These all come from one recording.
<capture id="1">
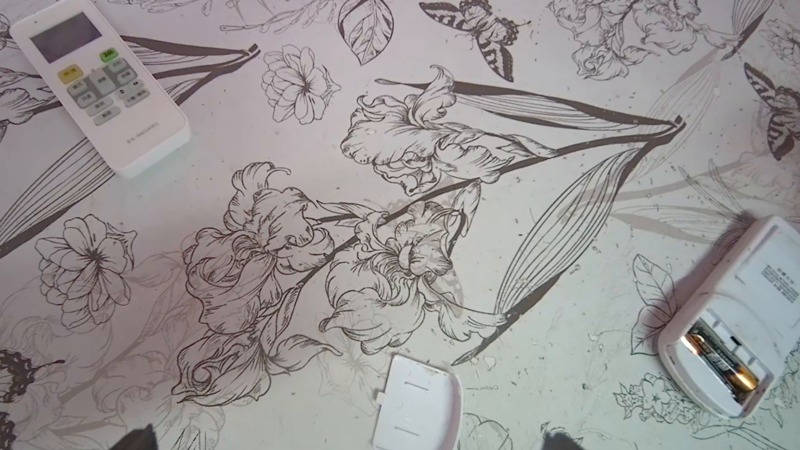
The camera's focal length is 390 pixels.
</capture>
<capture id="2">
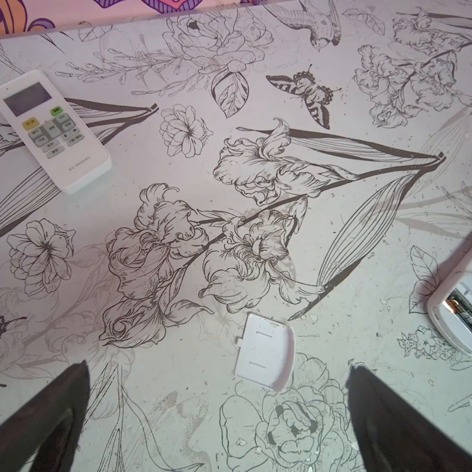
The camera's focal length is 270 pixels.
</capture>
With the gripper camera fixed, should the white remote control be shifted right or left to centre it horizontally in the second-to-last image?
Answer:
right
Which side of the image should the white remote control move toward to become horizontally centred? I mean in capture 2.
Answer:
right
